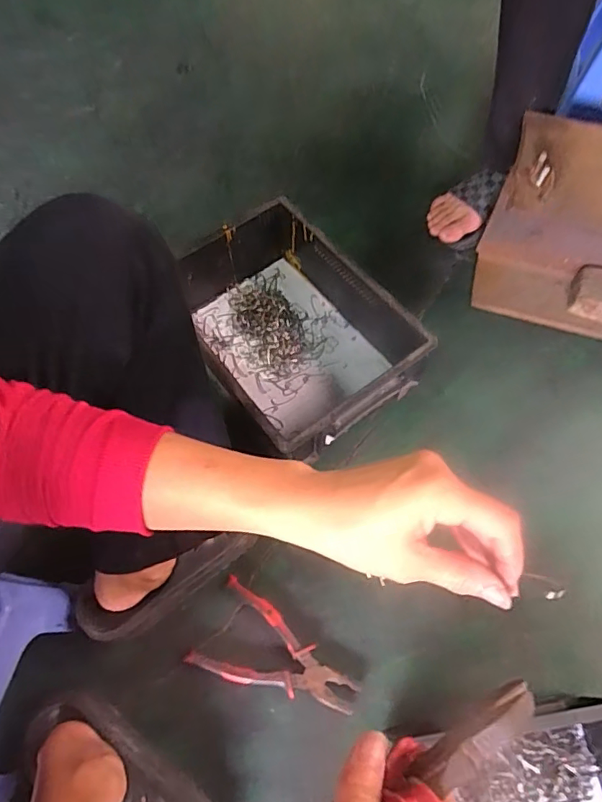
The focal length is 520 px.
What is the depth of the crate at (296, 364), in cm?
73.7
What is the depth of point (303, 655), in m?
0.59
